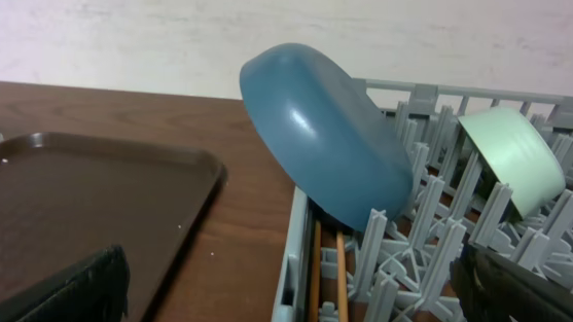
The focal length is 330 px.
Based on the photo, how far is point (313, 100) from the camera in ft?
0.767

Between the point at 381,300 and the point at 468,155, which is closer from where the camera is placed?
the point at 381,300

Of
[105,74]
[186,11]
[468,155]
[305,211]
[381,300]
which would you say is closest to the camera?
[381,300]

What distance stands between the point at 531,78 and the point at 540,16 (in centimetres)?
9.5

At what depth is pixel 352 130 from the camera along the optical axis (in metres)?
0.239

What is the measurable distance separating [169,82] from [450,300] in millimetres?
546

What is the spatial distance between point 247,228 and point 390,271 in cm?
14.1

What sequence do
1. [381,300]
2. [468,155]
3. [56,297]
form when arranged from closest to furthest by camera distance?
[56,297]
[381,300]
[468,155]

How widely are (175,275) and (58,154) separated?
0.271m

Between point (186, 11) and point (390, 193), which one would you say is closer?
point (390, 193)

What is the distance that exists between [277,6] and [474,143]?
363 millimetres

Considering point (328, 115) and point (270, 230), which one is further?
point (270, 230)

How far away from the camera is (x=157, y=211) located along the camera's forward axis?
0.354 m

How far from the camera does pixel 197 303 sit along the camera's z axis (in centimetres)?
26.9

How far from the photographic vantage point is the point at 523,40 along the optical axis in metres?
0.505

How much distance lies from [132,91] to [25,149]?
0.733 feet

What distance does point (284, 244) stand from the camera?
32.6 centimetres

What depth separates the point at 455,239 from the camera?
229 millimetres

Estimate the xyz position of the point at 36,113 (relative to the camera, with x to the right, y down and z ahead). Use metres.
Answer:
(-0.404, -0.077, 0.532)

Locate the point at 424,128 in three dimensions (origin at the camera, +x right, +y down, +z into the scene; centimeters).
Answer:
(18.5, -4.4, 44.6)

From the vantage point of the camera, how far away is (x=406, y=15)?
0.504 metres

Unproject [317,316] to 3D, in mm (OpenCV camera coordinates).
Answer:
(22, 111, 242)

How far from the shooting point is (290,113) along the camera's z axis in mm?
229
